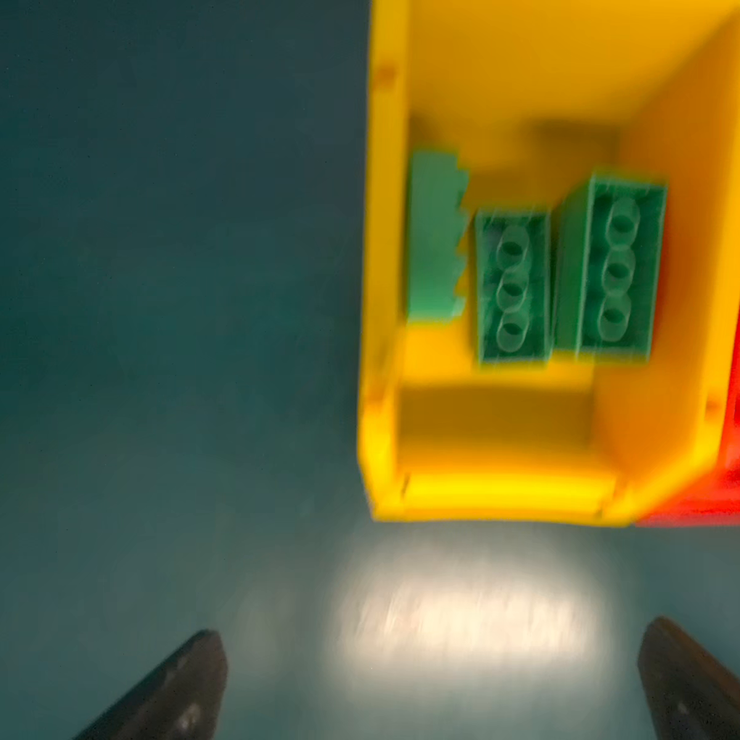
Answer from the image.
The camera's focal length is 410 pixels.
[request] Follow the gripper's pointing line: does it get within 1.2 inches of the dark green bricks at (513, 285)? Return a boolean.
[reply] false
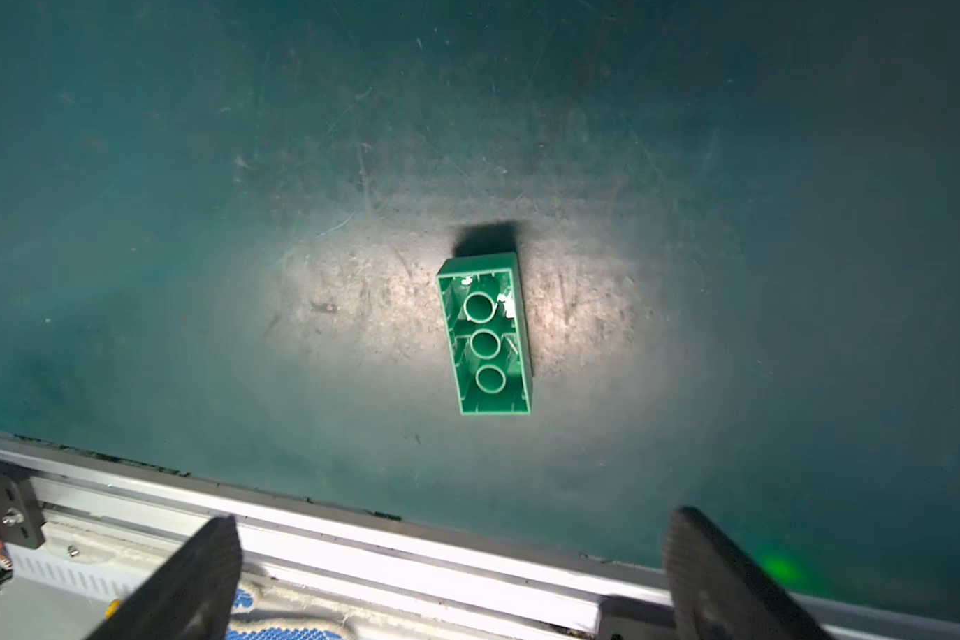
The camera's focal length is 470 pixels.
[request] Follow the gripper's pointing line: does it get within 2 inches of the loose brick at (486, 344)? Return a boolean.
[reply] true
